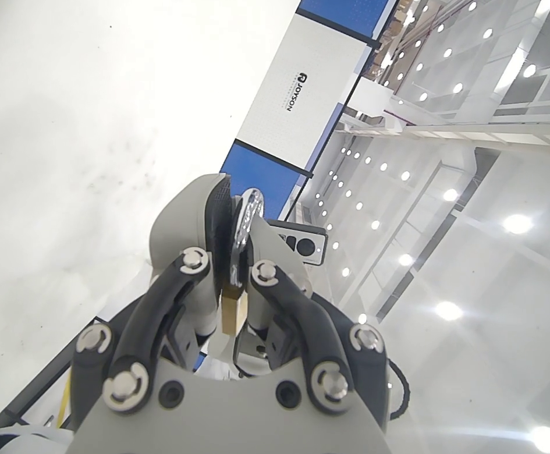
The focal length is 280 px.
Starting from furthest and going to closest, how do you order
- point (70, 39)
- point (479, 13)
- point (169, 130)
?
1. point (479, 13)
2. point (169, 130)
3. point (70, 39)

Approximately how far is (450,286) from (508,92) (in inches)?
221.18

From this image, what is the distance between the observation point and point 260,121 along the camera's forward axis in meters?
2.944

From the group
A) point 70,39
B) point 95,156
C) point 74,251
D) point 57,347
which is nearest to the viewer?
point 70,39

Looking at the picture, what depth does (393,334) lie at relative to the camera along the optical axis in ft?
29.588

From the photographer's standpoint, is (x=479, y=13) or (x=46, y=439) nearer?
(x=46, y=439)

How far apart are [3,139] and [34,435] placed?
500mm

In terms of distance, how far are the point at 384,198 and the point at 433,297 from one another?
14.125 ft

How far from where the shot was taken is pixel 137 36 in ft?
0.458

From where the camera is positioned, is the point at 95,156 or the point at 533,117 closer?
the point at 95,156

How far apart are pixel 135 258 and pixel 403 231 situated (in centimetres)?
1082.1

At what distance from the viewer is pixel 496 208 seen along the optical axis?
7.578m

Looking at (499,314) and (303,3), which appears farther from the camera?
(499,314)

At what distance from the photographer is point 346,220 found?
12667 millimetres

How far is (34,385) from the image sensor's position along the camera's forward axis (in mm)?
1502

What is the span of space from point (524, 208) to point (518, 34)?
4938 millimetres

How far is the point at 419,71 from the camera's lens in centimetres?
1147.1

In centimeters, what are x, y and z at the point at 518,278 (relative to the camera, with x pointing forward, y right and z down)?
(652.4, 525.8, 111.1)

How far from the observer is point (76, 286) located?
235mm

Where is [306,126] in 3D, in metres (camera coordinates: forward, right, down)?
(2.911, 0.332, -1.052)

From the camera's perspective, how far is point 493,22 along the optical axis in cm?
841.8

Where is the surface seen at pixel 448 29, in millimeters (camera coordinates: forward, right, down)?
(10523, 6720, -7553)

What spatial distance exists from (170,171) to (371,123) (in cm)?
1383.1
